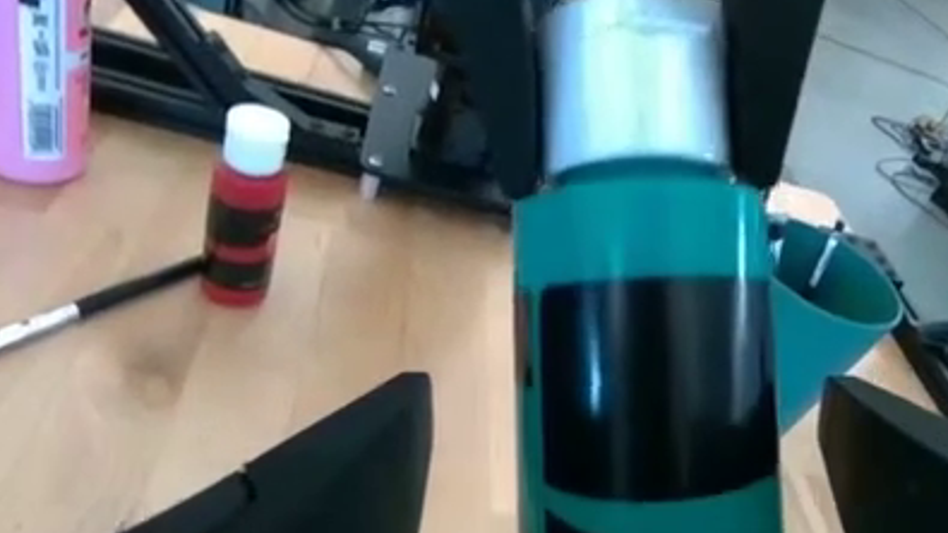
how wide the white cap at (255,123) is? Answer: about 25 mm
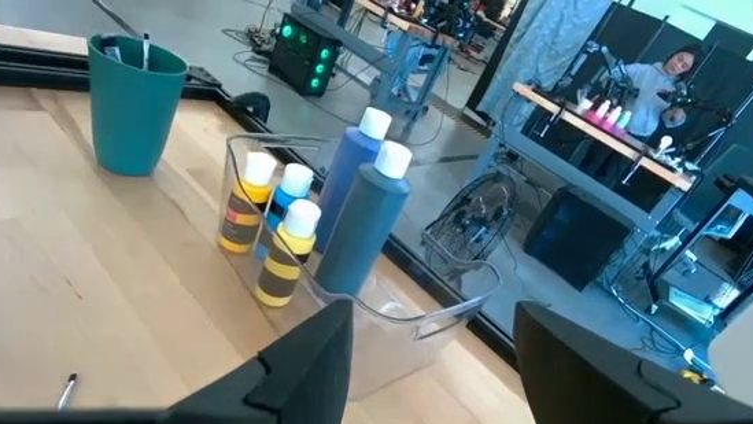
how wide the yellow paint bottle at (244,210) is? Answer: about 34 mm
